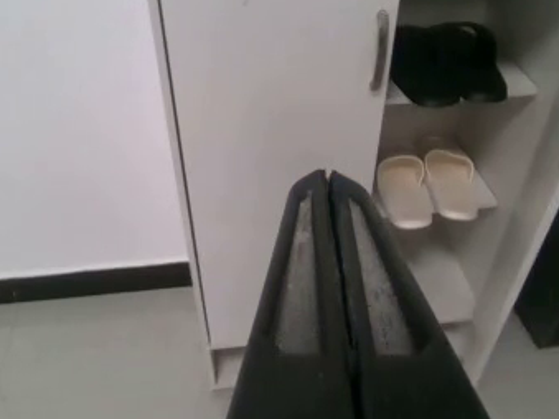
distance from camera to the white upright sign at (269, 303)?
I can't tell, because I don't see any white upright sign.

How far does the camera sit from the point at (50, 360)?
I'd estimate 43.4 inches.

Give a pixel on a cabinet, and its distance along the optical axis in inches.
(286, 76), 24.1 inches

